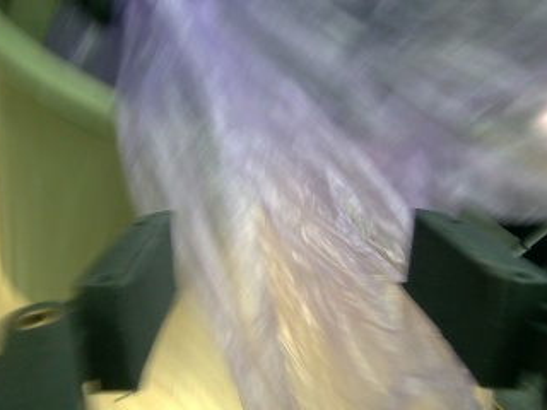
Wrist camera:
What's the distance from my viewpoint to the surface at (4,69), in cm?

15.6

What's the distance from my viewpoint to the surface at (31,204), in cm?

20.9

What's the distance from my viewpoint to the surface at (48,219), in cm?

21.1

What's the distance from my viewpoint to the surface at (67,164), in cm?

18.2

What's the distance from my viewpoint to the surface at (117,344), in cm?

6.3

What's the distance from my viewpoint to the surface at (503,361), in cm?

6.8

